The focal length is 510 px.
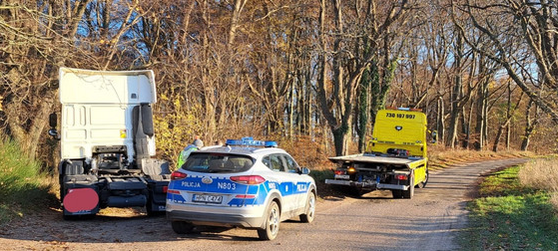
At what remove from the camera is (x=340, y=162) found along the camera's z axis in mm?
16274

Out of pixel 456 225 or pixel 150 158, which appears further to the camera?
pixel 150 158

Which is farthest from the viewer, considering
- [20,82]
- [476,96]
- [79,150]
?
[476,96]

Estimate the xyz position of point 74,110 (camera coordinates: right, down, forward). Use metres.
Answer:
(-4.99, -0.38, 12.90)

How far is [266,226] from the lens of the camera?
29.0ft

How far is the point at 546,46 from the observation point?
16565mm

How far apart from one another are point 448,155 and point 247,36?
18.0 m

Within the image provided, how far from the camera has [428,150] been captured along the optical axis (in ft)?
118

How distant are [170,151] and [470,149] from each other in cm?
3506

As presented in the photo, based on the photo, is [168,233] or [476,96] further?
[476,96]

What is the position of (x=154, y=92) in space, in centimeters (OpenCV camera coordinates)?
(-321, -86, 1350)

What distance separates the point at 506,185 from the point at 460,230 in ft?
31.7

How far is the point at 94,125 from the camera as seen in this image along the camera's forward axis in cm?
1309

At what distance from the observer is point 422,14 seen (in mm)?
25875

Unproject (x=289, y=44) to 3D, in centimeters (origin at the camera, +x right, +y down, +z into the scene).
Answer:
(65, -468, 2960)

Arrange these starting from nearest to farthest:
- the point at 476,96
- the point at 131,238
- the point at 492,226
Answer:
the point at 131,238, the point at 492,226, the point at 476,96

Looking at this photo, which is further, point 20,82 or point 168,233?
point 20,82

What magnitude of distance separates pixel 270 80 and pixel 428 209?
62.7ft

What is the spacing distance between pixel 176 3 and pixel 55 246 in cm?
1707

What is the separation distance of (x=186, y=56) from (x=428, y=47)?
2569 centimetres

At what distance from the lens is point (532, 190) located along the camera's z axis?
16.2 m

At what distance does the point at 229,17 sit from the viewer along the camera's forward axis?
25951mm

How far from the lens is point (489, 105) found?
5101 cm
